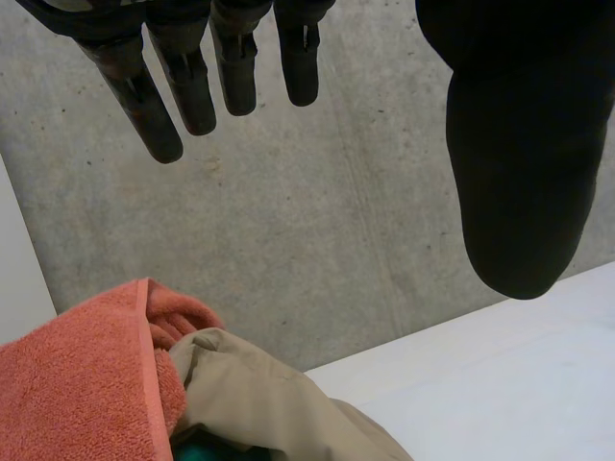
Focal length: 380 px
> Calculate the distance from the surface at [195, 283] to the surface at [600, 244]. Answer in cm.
82.7
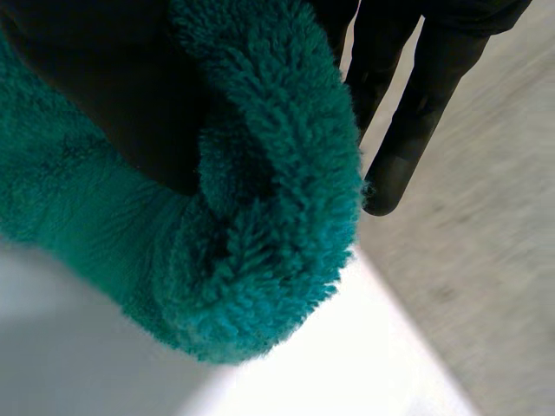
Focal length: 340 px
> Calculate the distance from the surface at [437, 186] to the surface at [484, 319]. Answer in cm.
21.4
